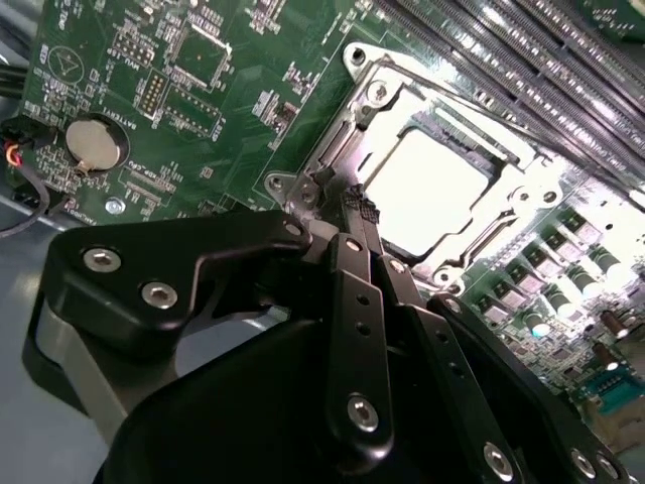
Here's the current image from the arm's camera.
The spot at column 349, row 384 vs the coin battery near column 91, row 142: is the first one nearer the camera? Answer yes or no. yes
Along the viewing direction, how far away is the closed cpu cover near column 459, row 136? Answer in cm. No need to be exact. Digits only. 15
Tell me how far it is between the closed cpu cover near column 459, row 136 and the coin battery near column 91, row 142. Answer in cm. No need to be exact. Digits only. 14
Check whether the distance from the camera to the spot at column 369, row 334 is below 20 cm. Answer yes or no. yes
